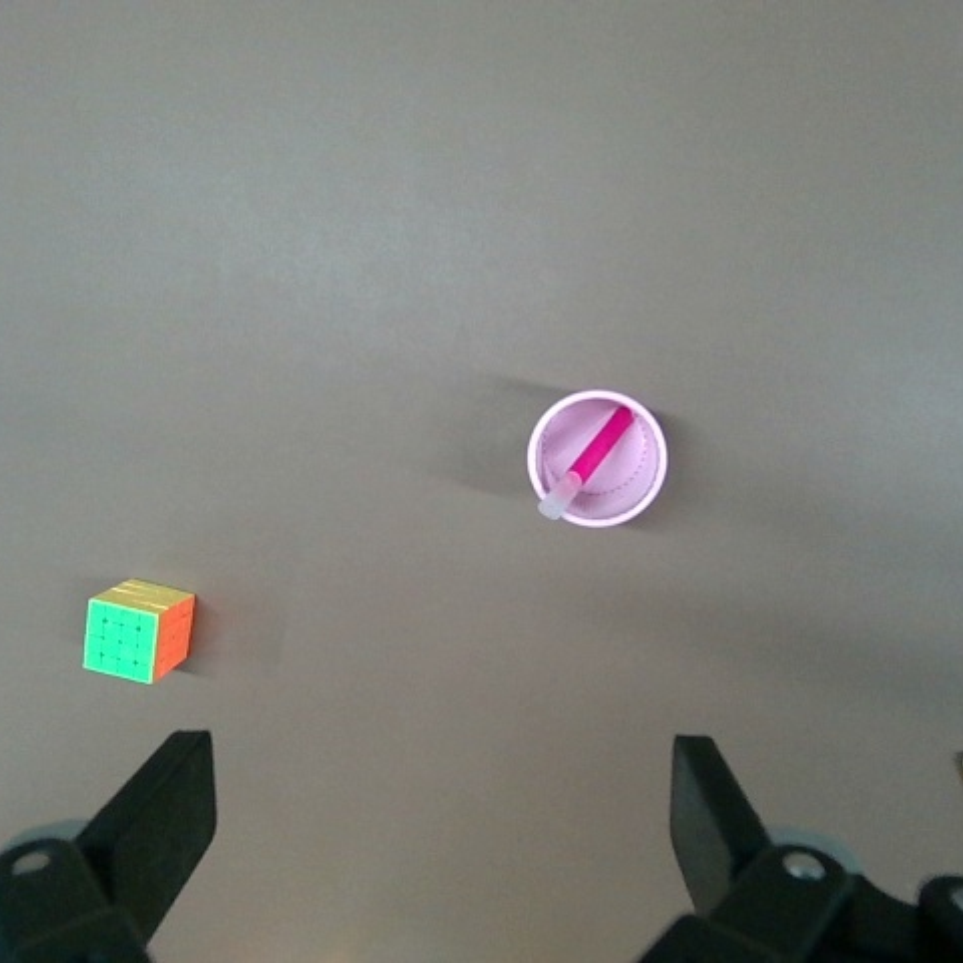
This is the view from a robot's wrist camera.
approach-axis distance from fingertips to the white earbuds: not found
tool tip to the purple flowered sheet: not in view
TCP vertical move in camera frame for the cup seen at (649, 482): up
